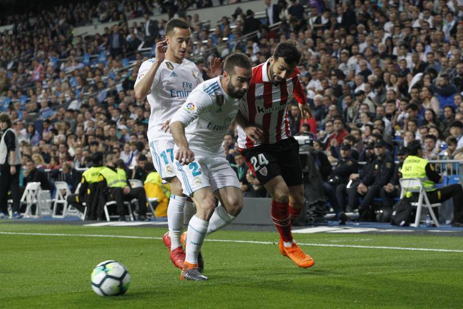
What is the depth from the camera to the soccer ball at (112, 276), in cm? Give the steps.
Edges: (90, 278), (130, 278)
Physical size across the view ≈ 29.7 cm
Size in pixels = 130 − 90 = 40 px
Focal length ≈ 750 px
Distance from the camera = focal length × physical size ÷ size in pixels = 750 × 29.7 ÷ 40 = 556.9 cm
